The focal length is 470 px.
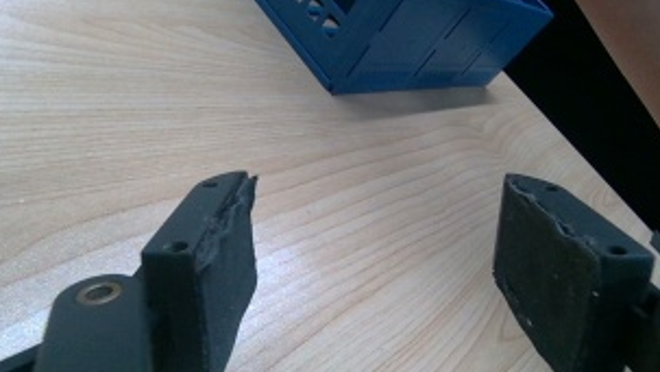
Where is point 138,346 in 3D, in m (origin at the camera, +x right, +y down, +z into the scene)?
(-0.025, 0.021, 0.061)

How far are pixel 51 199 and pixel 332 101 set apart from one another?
18.1 centimetres

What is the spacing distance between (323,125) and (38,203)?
0.520 feet

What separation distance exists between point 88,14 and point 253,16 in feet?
0.37

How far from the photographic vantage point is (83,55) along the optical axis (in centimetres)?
21.4

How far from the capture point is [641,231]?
1.534 feet

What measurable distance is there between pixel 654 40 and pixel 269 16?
227 millimetres

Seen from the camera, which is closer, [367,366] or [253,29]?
[367,366]

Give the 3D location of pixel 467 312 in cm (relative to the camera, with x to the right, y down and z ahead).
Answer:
(7.1, 6.5, 23.7)

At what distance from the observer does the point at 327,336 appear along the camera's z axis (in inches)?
7.22

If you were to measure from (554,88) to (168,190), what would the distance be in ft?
1.84

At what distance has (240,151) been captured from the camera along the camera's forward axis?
0.23m

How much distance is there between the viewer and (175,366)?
0.08 m

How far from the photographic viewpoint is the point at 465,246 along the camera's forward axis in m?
0.28

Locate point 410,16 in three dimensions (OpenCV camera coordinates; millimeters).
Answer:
(48, -101, 286)

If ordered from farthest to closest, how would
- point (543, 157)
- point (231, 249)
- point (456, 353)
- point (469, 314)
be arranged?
point (543, 157), point (469, 314), point (456, 353), point (231, 249)

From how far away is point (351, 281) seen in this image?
21.0 centimetres

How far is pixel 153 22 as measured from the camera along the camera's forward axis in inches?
10.10

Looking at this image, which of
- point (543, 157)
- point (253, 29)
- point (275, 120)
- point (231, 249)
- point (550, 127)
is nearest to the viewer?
point (231, 249)

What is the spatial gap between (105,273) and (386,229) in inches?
5.46

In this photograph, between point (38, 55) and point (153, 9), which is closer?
point (38, 55)

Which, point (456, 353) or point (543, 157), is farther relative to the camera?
point (543, 157)

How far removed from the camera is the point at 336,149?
0.27 m
